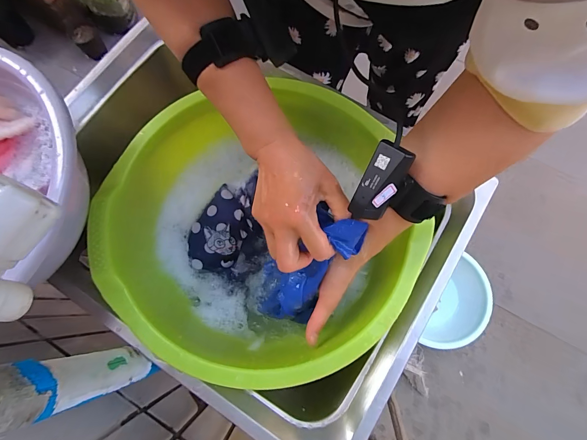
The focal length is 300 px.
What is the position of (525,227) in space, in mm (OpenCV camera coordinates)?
(1086, 36, 1414)

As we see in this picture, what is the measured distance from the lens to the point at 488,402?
101.9cm

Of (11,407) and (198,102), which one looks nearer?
(11,407)

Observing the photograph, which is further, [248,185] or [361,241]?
[248,185]

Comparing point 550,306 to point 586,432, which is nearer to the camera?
point 586,432

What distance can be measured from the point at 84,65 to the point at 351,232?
162.2cm

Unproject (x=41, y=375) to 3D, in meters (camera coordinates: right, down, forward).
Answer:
(-0.170, 0.105, 0.204)

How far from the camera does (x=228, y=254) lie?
46.8cm

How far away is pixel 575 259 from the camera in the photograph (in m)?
1.250

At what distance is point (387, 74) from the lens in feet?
2.098

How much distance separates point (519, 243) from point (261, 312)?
1456 millimetres

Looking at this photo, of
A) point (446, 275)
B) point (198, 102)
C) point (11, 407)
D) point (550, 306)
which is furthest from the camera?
point (550, 306)

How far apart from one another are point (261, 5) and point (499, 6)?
21.8 centimetres

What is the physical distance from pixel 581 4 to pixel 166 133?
1.417 feet

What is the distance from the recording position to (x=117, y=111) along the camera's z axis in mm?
507

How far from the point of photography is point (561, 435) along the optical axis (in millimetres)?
1016

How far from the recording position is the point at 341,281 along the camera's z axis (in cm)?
36.4

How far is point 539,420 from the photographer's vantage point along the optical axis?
1023 millimetres

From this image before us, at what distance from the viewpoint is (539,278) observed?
129.3cm

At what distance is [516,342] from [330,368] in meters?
1.070

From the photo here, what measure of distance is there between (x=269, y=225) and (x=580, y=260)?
1522 mm

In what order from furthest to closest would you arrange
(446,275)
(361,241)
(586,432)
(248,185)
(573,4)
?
1. (586,432)
2. (248,185)
3. (446,275)
4. (361,241)
5. (573,4)

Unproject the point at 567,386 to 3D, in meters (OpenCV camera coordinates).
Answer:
(0.955, 0.580, 1.055)
